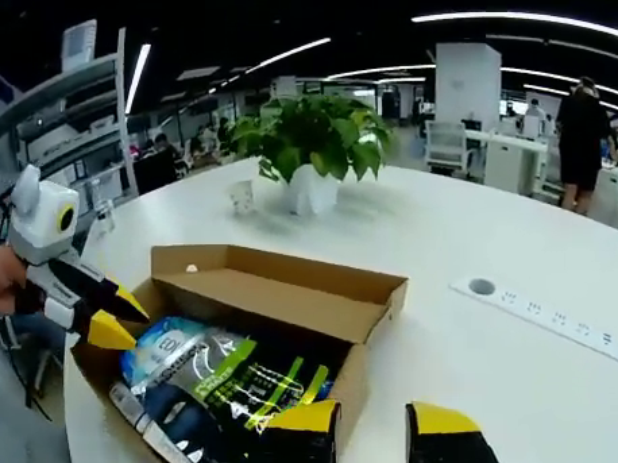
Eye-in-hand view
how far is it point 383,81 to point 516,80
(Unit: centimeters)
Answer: about 293.3 cm
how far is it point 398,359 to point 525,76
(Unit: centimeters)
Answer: about 684.0 cm
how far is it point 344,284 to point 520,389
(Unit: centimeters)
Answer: about 24.8 cm
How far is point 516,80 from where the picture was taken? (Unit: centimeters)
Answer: about 434.3 cm
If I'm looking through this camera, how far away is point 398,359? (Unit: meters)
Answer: about 0.270 m
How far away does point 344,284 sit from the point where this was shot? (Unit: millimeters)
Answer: about 361 mm
